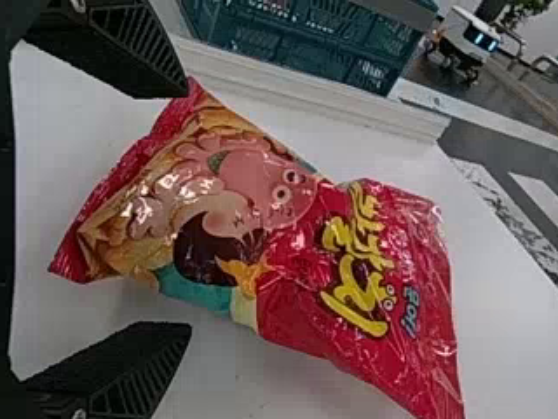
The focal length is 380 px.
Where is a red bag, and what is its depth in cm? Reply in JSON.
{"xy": [309, 257], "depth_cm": 19.7}
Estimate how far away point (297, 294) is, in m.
0.182
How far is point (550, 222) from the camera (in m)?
2.748
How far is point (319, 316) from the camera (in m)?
0.183
